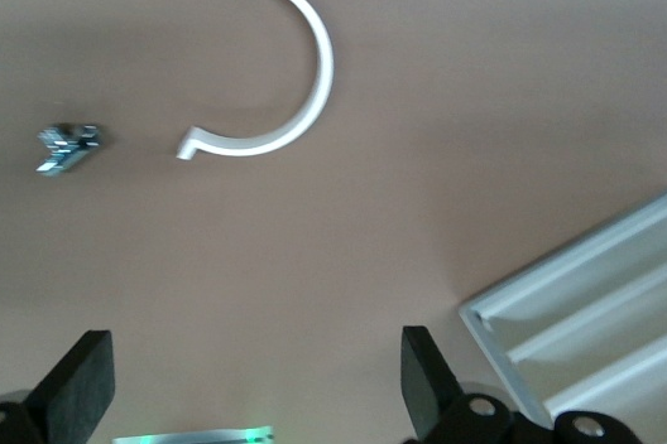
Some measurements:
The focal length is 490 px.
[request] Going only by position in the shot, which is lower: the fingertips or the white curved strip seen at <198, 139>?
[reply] the fingertips
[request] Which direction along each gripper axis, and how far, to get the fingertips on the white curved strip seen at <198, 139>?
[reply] 7.3cm to the left / 5.1cm up / 28.1cm forward
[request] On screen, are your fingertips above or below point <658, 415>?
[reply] above
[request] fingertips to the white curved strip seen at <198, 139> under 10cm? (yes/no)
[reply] no
